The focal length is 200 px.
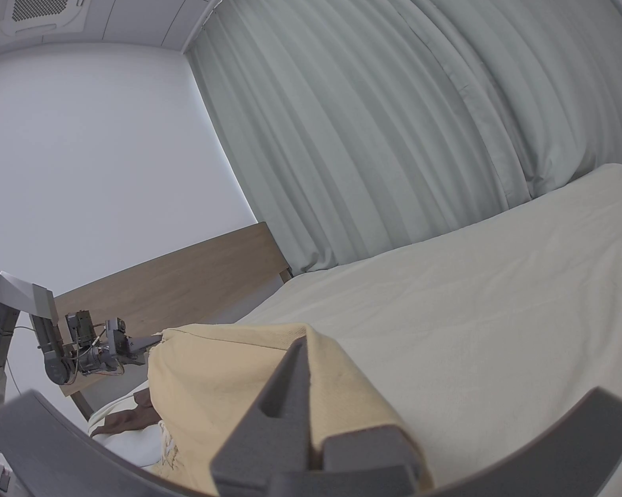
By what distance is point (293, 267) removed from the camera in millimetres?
1446

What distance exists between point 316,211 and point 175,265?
86.8 cm

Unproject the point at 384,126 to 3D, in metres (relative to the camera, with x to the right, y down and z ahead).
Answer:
(0.361, -0.588, 0.860)

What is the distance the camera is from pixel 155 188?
1.05 m

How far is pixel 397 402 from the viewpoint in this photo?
25.1cm

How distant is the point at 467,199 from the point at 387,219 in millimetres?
415

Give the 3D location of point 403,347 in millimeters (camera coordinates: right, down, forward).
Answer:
(182, 198, 369)

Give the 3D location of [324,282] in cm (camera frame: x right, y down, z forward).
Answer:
(6.7, 17.6, 104.7)

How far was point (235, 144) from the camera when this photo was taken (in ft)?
4.47

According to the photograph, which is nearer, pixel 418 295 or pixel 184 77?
pixel 418 295

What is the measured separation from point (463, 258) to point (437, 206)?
0.40 meters

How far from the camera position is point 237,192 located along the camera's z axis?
4.884 feet

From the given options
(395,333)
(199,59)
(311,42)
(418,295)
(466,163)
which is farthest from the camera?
(199,59)

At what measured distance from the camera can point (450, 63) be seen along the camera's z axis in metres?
0.56

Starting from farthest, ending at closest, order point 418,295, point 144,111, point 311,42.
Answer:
1. point 144,111
2. point 311,42
3. point 418,295

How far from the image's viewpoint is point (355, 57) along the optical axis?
76.6cm

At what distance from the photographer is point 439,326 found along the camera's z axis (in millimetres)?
367

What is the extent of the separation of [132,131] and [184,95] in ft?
2.05

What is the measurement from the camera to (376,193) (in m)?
1.03

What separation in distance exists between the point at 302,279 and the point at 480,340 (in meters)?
1.09

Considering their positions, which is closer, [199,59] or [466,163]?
[466,163]

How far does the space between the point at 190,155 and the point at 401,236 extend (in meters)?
1.49

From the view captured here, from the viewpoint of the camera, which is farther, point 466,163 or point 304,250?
point 304,250
